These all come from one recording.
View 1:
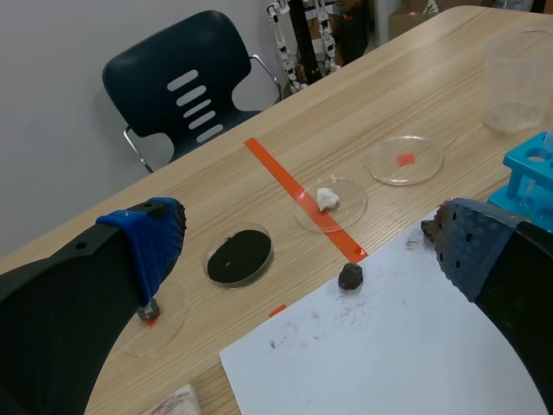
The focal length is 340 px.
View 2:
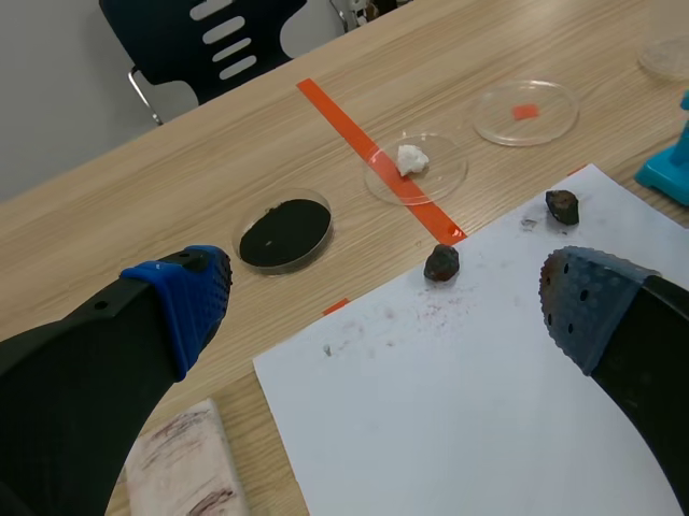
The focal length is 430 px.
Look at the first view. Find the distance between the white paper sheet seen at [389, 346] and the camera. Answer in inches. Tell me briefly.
About 11.5 inches from the camera.
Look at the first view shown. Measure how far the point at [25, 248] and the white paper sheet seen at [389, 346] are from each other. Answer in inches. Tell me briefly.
23.6 inches or so.
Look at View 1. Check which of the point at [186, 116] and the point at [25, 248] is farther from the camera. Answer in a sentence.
It would be the point at [186, 116].
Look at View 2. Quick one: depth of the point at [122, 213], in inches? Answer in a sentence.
It's about 17.6 inches away.
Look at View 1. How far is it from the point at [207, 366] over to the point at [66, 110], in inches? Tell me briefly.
Close to 39.7 inches.
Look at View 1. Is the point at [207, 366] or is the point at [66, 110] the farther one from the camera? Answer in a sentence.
The point at [66, 110] lies farther out.
